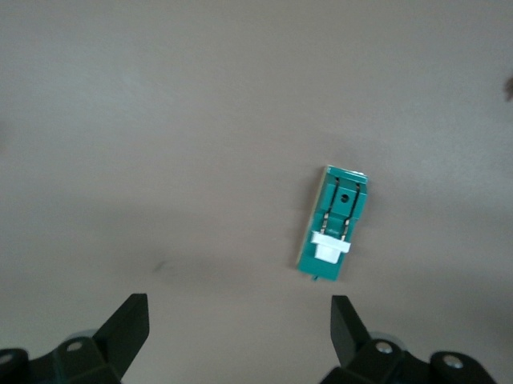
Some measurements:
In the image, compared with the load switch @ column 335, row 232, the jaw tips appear lower.
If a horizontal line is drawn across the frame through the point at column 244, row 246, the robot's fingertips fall below it.
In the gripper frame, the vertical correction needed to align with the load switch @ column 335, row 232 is 0.010 m up.
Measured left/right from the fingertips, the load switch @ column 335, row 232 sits 0.089 m right.
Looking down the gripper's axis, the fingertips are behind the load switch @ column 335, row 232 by 0.160 m.
